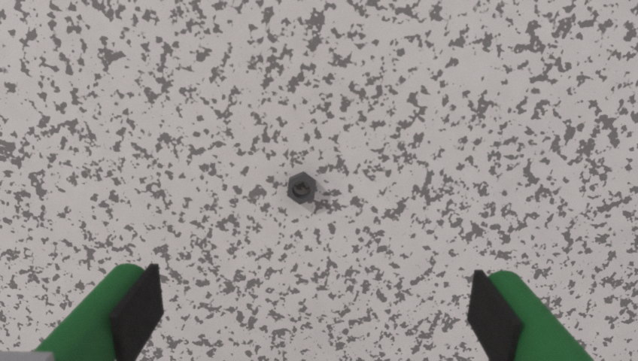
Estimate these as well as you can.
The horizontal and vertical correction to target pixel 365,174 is 23 millimeters to the right and 6 millimeters up.
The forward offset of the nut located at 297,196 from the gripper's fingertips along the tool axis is 86 millimeters.
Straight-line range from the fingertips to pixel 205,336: 134 millimeters.
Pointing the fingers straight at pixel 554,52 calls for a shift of 105 millimeters to the right and 61 millimeters up.
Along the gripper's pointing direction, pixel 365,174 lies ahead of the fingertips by 92 millimeters.
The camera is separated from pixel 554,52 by 180 millimeters.
